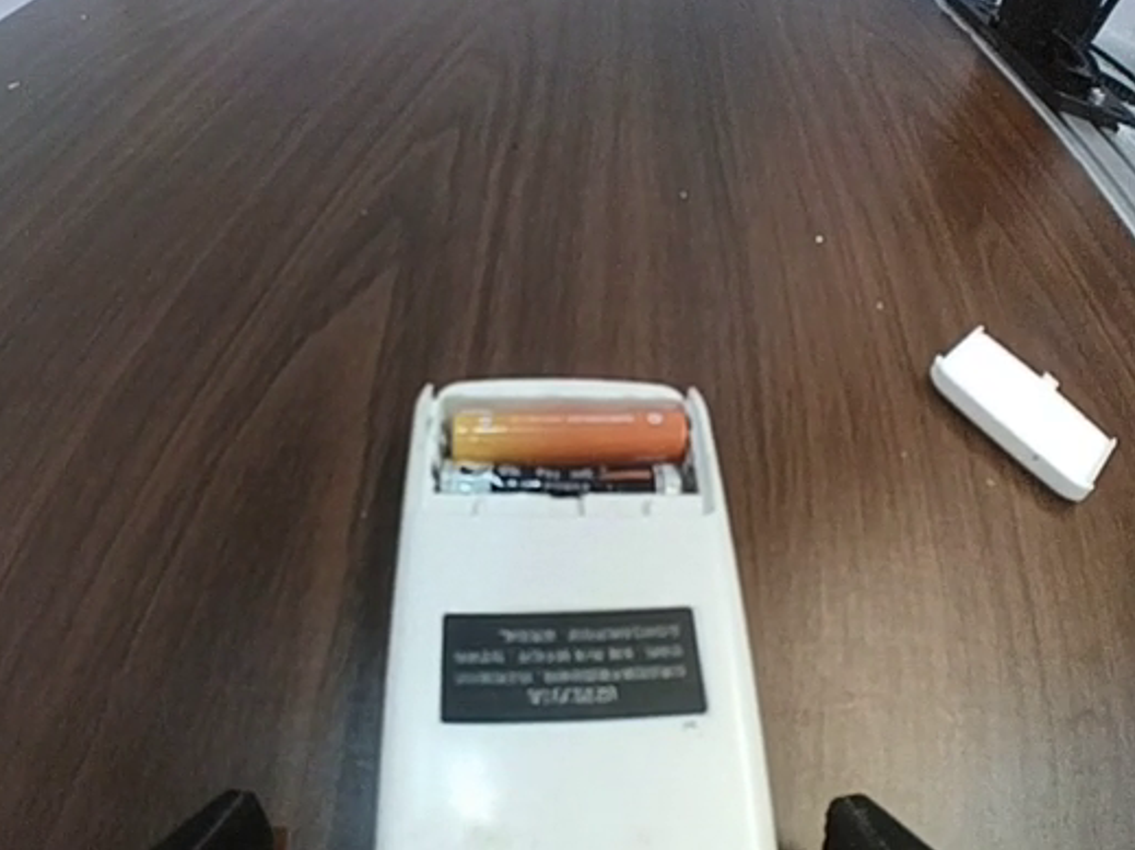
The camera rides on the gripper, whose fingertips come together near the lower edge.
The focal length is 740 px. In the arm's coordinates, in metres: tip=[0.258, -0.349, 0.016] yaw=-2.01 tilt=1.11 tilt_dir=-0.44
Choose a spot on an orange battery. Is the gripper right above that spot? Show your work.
Orange battery: pixel (574, 433)
Where the gripper would land: (545, 841)
Offset right in the image ≈ 0.004 m
Offset up in the image ≈ 0.069 m
Image right, in the arm's axes = (cos(yaw), sin(yaw)) = (cos(-2.01), sin(-2.01)) = (-0.425, -0.905)
Image up, in the arm's axes = (-sin(yaw), cos(yaw)) = (0.905, -0.425)
Move = offset right × image right + offset up × image up = 0.004 × (-0.425, -0.905) + 0.069 × (0.905, -0.425) = (0.061, -0.033) m
New position = tip + move = (0.258, -0.349) + (0.061, -0.033) = (0.319, -0.382) m
Length of the move = √(0.061² + (-0.033)²) = 0.069 m
Lined up (within 0.02 m)? 0.069 ≥ 0.02, so no
